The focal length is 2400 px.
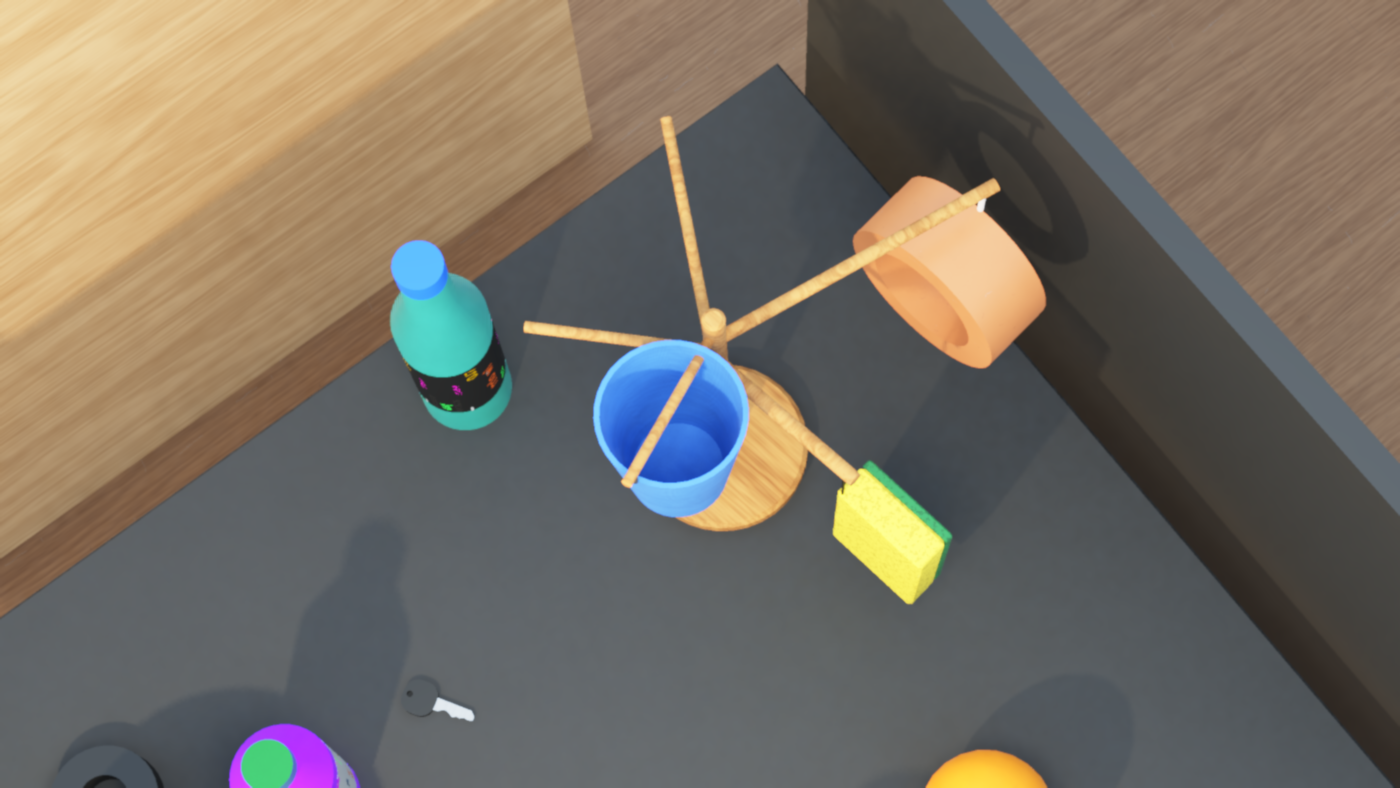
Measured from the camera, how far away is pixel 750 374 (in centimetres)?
157.5

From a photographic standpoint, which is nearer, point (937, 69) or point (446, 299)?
point (446, 299)

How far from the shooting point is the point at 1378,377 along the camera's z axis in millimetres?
2329

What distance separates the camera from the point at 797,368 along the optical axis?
1590 mm

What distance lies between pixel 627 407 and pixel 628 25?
1.162m

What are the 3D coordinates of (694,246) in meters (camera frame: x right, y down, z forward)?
(-0.003, -0.089, 1.444)

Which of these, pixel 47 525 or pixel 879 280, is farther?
pixel 47 525

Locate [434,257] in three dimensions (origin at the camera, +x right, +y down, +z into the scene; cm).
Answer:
(-15.2, -7.8, 137.3)

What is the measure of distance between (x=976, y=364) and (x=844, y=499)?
0.397ft

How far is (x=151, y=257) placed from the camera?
6.611ft

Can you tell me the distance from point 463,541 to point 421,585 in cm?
3.9

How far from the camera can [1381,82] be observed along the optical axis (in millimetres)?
2421

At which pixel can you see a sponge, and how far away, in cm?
(891, 533), 140.6 cm

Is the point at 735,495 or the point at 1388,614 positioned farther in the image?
the point at 735,495

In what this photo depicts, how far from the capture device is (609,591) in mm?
1548

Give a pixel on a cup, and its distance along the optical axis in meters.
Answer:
[688,431], 1.422 meters

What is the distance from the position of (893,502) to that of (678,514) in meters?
0.127

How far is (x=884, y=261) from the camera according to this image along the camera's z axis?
1.462 m

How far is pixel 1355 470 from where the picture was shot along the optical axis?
4.347 feet
